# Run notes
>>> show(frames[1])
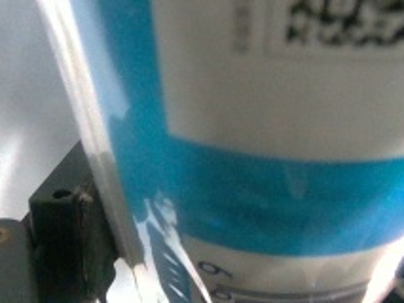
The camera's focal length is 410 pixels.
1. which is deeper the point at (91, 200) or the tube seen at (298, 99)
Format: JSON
{"result": "point at (91, 200)"}
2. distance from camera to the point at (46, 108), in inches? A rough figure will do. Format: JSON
{"result_in": 4}
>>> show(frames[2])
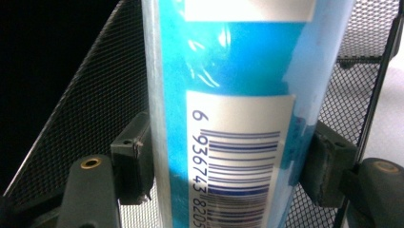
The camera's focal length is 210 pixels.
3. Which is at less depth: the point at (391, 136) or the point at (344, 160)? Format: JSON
{"result": "point at (344, 160)"}
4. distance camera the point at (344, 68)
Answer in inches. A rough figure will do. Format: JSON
{"result_in": 7}
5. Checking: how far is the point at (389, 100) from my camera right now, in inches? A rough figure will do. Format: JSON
{"result_in": 7}
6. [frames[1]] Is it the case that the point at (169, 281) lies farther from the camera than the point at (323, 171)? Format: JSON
{"result": true}
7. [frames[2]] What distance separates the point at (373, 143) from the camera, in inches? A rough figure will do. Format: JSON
{"result_in": 6}
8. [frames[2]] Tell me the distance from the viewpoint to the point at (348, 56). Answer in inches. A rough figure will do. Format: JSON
{"result_in": 7}
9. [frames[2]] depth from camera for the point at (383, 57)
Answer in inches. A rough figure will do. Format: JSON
{"result_in": 5}
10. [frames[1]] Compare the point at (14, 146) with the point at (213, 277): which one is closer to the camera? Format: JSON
{"result": "point at (213, 277)"}
